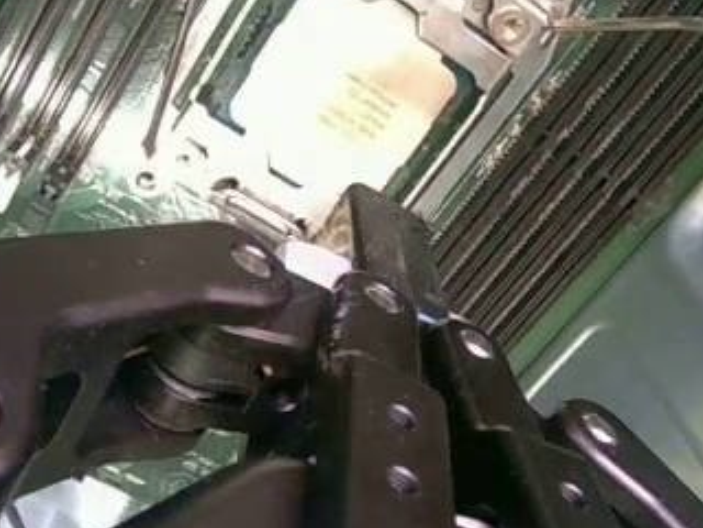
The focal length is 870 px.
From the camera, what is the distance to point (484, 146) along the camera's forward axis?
22.5 cm

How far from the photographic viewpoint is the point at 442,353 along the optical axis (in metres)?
0.13

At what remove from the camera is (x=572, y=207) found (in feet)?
0.76

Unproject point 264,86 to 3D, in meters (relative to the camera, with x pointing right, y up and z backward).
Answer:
(-0.021, 0.042, -0.208)

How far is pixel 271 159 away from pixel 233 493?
0.15m

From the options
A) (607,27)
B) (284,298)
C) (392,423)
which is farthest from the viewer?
(607,27)

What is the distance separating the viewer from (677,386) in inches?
8.06

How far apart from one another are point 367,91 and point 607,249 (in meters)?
0.08

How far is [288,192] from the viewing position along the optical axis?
222 millimetres

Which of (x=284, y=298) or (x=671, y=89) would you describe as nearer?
(x=284, y=298)

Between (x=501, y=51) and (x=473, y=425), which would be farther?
(x=501, y=51)

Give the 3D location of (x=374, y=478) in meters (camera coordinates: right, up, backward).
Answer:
(0.002, -0.020, -0.081)

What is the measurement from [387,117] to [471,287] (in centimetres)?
5.6

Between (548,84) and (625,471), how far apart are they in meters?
0.13

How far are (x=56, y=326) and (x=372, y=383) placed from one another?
34 millimetres

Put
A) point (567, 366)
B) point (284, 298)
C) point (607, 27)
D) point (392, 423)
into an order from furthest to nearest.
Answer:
point (567, 366)
point (607, 27)
point (284, 298)
point (392, 423)

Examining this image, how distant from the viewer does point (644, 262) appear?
9.40 inches

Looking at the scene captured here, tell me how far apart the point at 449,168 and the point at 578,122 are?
35 millimetres

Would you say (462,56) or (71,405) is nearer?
(71,405)

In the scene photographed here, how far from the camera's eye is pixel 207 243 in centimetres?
11.1

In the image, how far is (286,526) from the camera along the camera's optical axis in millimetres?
79

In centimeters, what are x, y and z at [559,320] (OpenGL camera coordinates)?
(5.9, -1.6, -25.0)

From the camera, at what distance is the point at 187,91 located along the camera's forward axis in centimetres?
21.1
